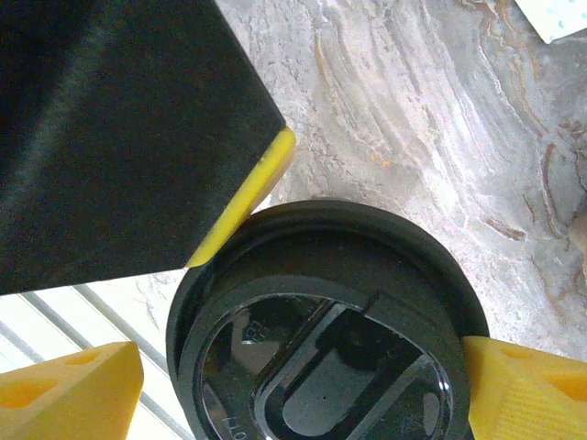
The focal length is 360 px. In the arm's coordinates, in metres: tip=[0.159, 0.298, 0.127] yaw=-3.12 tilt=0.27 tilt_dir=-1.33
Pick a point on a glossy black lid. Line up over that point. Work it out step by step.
Glossy black lid: at (321, 275)
Going straight down, the gripper lands at: (298, 355)
Error right in the picture: about 0.006 m
Error up in the picture: about 0.026 m
Picture right, in the arm's axes = (cos(yaw), sin(yaw)) = (cos(-3.12), sin(-3.12)) = (-1.000, -0.022)
Picture up, in the arm's axes = (-sin(yaw), cos(yaw)) = (0.022, -1.000)
Move = error right * picture right + error up * picture up = 0.006 * (-1.000, -0.022) + 0.026 * (0.022, -1.000) = (-0.005, -0.026) m
New position = tip + move = (0.159, 0.298) + (-0.005, -0.026) = (0.154, 0.272) m
Distance to move = sqrt((-0.005)^2 + (-0.026)^2) = 0.026 m
Lined up before moving (within 0.02 m)? 0.026 >= 0.02, so no
